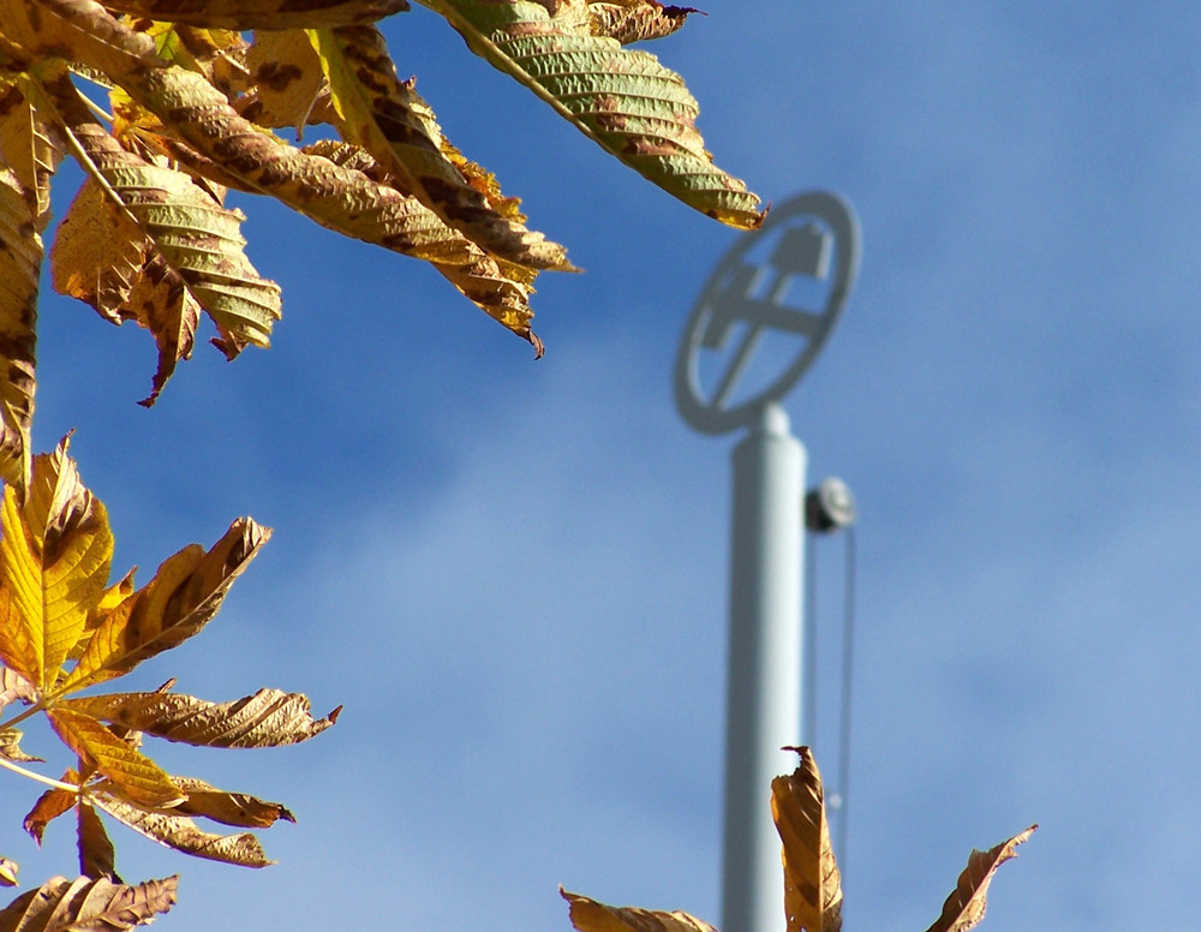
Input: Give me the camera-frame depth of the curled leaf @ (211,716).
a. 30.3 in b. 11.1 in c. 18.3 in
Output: a
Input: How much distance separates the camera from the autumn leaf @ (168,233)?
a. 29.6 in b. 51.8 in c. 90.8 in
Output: a
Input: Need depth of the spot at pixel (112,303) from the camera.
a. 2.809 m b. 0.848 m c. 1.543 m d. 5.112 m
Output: b
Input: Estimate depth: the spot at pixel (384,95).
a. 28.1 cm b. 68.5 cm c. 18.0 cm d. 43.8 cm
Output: b
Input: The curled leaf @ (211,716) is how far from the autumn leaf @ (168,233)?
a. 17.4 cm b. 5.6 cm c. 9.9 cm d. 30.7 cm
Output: a
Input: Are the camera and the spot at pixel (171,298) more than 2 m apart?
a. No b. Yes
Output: a
